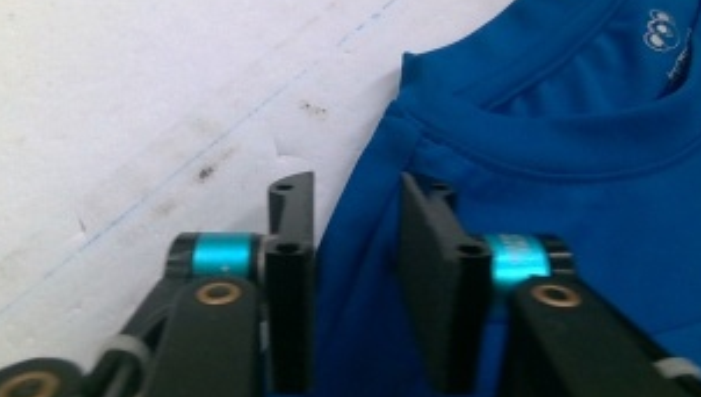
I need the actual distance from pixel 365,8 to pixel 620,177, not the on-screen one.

8.3 centimeters

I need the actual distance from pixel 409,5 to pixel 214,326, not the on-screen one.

12.1 centimeters

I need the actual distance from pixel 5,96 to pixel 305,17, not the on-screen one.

8.1 centimeters

